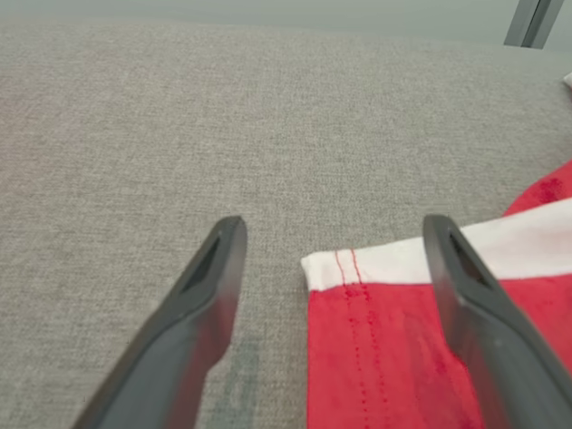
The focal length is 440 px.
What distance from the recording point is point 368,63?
0.918ft

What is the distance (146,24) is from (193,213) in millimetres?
204

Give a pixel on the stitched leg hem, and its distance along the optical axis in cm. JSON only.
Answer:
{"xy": [347, 277], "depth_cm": 14.0}

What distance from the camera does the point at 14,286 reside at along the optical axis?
15.3 centimetres

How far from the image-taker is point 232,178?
0.619 feet

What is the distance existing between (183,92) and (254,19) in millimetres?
422

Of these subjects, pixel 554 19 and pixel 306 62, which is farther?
pixel 554 19

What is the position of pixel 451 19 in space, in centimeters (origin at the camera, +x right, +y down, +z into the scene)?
(23.3, -27.6, 59.0)

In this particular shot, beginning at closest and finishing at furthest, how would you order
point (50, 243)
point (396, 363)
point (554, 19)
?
point (396, 363), point (50, 243), point (554, 19)

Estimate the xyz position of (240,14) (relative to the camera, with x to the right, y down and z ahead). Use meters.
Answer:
(-0.062, -0.274, 0.607)

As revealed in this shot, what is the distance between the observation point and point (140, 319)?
0.143m

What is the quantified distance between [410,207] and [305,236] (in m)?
0.046

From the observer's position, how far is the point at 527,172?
192 mm

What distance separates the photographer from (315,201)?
0.179 meters

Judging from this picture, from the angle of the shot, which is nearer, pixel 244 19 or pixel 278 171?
pixel 278 171

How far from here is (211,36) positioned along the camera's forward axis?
30.6 cm

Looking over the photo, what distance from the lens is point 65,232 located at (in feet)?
0.551

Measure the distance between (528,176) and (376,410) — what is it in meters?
0.135
